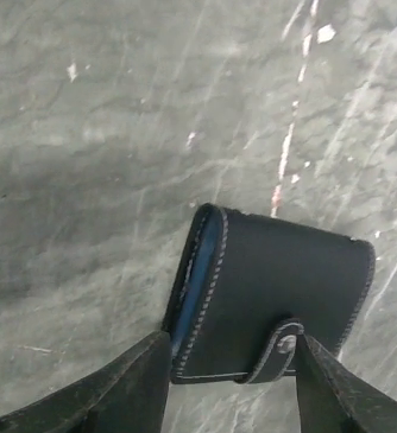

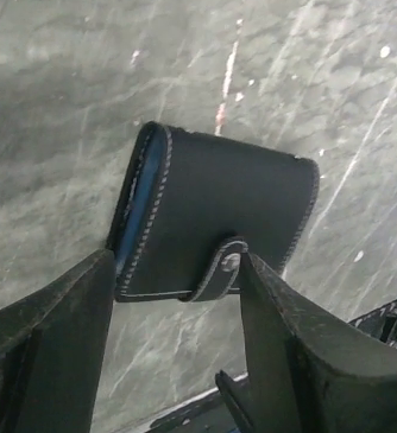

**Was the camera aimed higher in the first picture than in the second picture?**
yes

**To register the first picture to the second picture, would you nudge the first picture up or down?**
up

